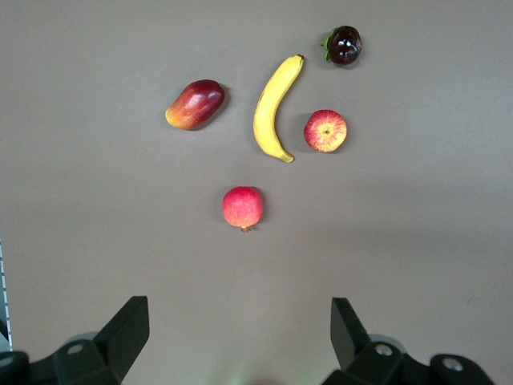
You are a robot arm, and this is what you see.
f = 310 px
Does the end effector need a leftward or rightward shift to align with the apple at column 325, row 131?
right
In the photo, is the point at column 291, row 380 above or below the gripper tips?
Below
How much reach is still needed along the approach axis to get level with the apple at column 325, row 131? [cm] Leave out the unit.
37.7
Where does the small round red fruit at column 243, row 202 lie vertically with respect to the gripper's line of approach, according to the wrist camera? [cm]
1.5 up
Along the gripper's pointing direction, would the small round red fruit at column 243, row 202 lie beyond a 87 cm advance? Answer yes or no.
No
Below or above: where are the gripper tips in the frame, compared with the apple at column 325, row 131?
Below
